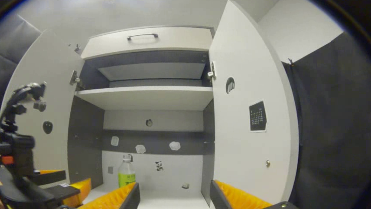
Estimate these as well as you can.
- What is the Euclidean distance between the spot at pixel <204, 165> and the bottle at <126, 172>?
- 342 mm.
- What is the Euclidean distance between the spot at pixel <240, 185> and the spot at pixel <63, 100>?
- 525 mm.
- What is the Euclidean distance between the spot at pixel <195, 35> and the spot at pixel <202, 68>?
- 176 mm.
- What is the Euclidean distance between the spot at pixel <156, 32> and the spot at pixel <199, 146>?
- 614 mm.
